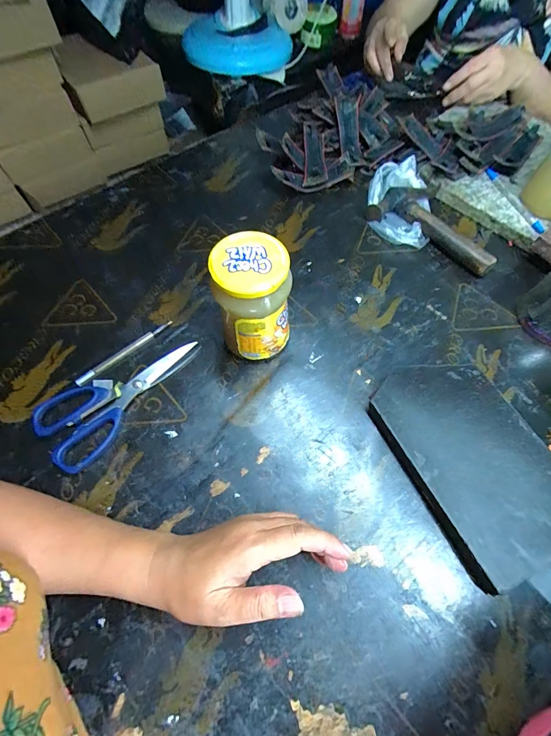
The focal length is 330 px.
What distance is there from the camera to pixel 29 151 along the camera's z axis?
81.0 cm

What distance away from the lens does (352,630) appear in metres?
0.28

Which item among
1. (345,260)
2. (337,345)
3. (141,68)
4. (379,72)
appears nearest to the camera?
(337,345)

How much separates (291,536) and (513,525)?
8.38 inches

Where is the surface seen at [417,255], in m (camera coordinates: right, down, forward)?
(0.202, -0.160, 0.469)

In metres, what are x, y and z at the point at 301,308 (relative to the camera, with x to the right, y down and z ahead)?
(0.033, -0.078, 0.431)

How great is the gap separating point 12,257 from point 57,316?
0.14m

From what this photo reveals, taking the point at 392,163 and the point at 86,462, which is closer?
the point at 86,462

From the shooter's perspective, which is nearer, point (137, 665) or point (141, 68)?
point (137, 665)

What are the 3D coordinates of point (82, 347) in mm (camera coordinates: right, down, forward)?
(-240, -25, 408)

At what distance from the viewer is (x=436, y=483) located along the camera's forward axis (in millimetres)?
315

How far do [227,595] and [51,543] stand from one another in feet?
0.49

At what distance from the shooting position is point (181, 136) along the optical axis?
991 mm

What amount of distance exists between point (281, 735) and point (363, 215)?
579 mm

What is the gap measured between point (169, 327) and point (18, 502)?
0.759 ft

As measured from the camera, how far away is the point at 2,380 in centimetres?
38.4

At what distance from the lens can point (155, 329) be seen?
41.0cm

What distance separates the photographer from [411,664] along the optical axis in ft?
0.90

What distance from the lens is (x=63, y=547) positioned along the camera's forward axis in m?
0.26

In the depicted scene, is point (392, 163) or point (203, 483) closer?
point (203, 483)

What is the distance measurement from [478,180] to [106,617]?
0.72 m

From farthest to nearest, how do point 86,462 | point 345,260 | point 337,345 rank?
point 345,260
point 337,345
point 86,462

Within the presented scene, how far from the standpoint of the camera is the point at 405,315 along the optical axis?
42.4 centimetres
